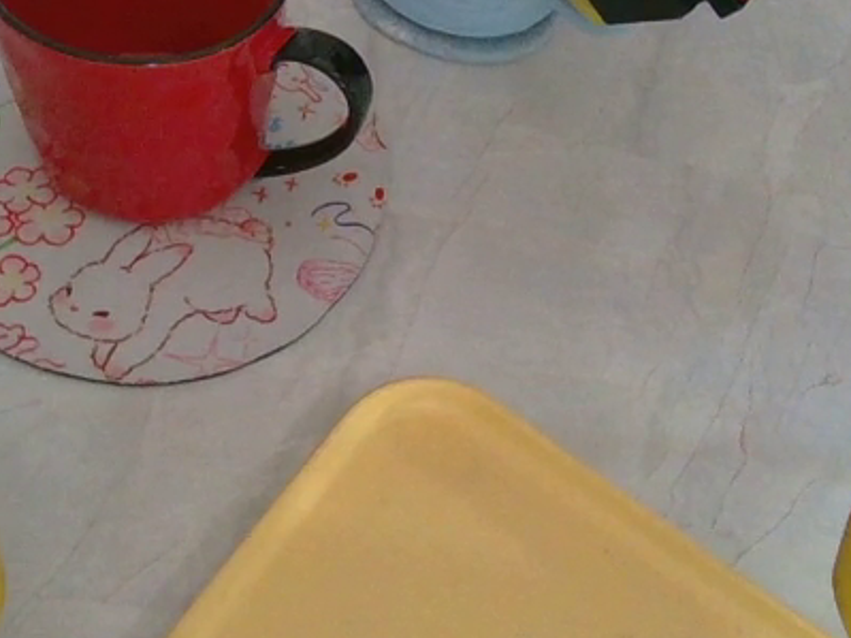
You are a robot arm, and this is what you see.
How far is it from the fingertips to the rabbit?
20.3 centimetres

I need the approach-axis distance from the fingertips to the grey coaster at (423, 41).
30.4 centimetres

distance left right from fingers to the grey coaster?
right 0.6 centimetres

